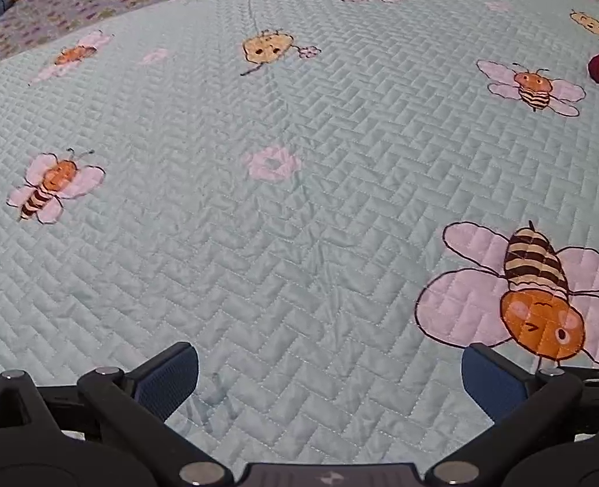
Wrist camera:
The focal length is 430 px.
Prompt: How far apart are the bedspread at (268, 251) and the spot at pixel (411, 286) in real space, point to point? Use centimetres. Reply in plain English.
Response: Straight-line distance, the bedspread at (268, 251) to the spot at pixel (411, 286): 11.3 centimetres.

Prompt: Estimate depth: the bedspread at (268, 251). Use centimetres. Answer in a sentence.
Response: The bedspread at (268, 251) is at a depth of 33.7 centimetres.

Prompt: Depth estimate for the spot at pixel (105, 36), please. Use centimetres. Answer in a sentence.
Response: From where the picture was taken, the spot at pixel (105, 36) is about 71.6 centimetres away.

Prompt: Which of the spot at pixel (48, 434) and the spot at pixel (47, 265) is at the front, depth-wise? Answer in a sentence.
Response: The nearer to the camera, of the spot at pixel (48, 434) and the spot at pixel (47, 265), is the spot at pixel (48, 434).

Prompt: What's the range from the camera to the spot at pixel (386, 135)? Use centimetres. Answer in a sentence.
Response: The spot at pixel (386, 135) appears at a camera distance of 41.3 centimetres.

